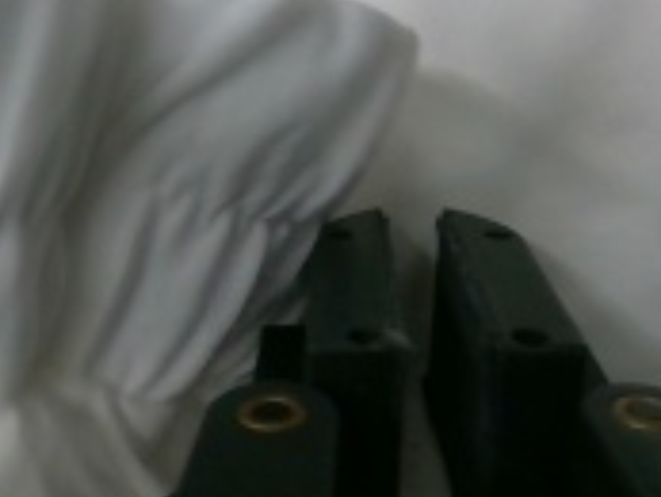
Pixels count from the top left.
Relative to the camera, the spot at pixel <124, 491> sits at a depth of 11.4 centimeters.
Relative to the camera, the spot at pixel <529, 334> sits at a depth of 7.8 centimeters.
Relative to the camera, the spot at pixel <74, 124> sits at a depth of 11.9 centimeters.
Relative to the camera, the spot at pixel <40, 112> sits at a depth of 11.6 centimeters.
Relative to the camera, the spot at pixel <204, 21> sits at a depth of 11.6 centimeters.
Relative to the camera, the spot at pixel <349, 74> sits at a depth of 11.3 centimeters.
